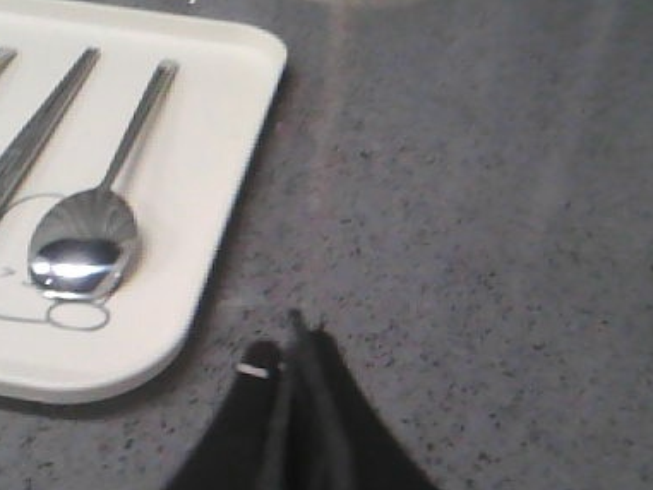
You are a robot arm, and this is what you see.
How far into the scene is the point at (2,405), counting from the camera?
about 9.8 inches
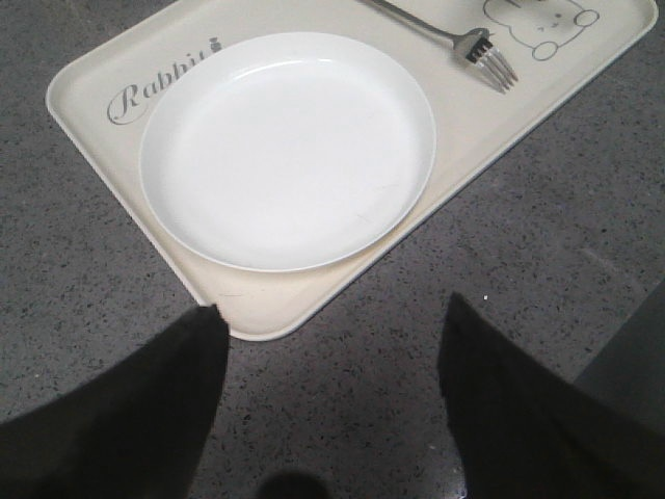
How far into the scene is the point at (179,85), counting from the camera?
about 13.7 inches
